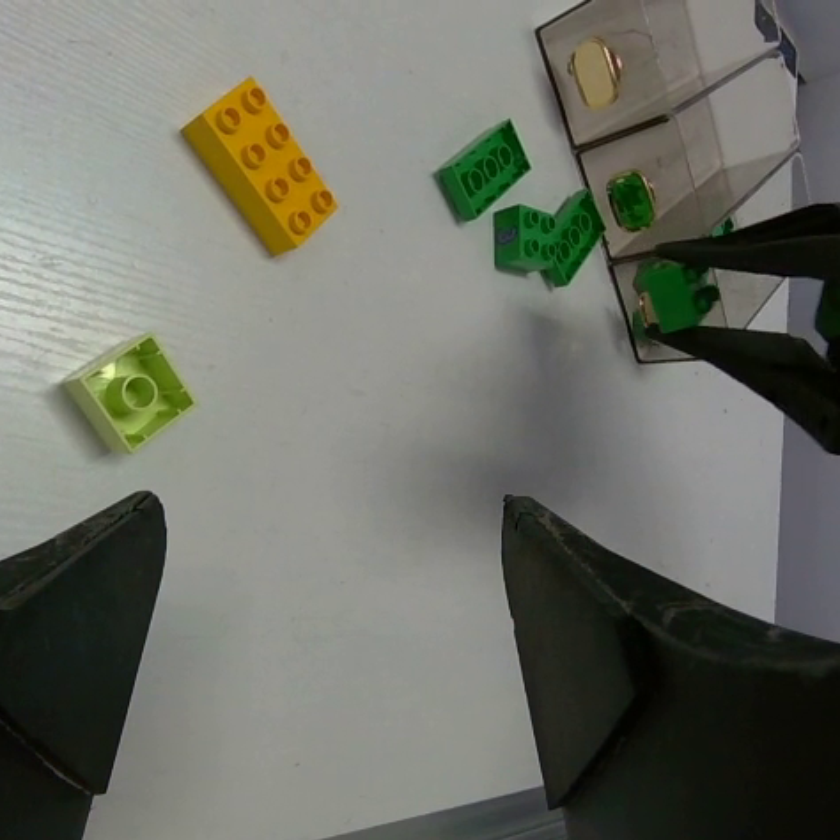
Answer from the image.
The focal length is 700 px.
Query: I need the width of the orange-yellow brick at x=240, y=137. Answer in mm. A rough figure will do. Format: JSON
Result: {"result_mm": 35}
Query: distance from camera to the green lego at x=130, y=390? Answer in mm. A rough figure will do. Format: JSON
Result: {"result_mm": 254}
Query: The glossy studded green brick at x=523, y=229 is how far from the green lego at x=130, y=390? Answer in mm. A rough figure will do. Format: JSON
Result: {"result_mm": 245}
Query: I'm trying to figure out if the orange-yellow brick at x=240, y=137 or the glossy studded green brick at x=523, y=229 is closer to the camera. Which? Format: JSON
Result: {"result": "orange-yellow brick"}
Query: In the real world, how long is the orange-yellow brick at x=240, y=137? Answer in mm. A rough figure will do. Format: JSON
Result: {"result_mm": 61}
